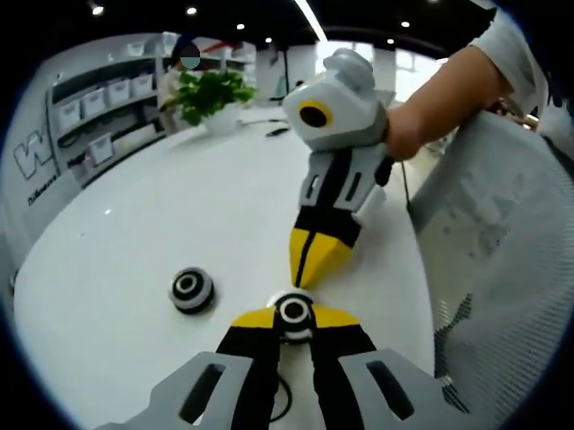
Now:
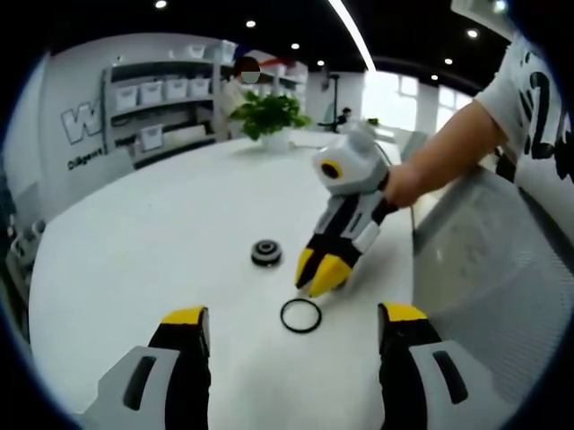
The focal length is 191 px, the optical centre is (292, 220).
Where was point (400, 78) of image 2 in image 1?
[354, 45]
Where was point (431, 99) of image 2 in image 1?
[388, 63]
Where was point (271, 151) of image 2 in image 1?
[218, 134]
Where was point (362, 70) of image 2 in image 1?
[313, 42]
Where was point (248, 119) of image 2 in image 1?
[186, 104]
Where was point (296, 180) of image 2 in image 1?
[242, 161]
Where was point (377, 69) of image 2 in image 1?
[328, 39]
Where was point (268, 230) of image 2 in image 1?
[200, 245]
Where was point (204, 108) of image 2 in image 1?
[151, 106]
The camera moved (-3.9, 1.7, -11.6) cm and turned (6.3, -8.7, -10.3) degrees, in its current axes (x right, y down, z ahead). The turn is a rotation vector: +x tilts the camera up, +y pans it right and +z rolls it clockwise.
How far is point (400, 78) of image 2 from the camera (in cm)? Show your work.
In image 1: (354, 45)
Lens distortion: too large to triangulate
Depth by eye: about 331.4 cm
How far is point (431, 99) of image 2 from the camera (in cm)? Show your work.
In image 1: (388, 63)
Lens distortion: too large to triangulate
Depth by eye: about 313.3 cm
